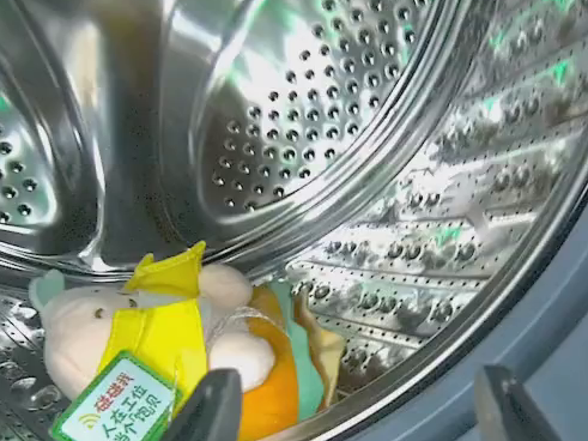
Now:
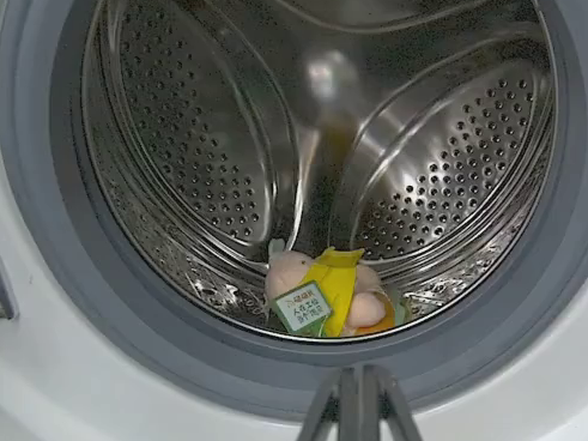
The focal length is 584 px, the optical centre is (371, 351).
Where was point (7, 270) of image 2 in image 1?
out of view
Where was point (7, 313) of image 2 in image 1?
out of view
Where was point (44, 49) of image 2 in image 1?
out of view
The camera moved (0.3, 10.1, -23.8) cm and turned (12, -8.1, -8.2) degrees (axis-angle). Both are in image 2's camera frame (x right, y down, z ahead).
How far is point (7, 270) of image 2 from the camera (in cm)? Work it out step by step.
Same point in image 1: out of view, so can't triangulate
Depth by eye ≈ 34.2 cm
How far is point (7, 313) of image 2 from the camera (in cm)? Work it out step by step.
Same point in image 1: out of view, so can't triangulate
Depth by eye ≈ 35.2 cm
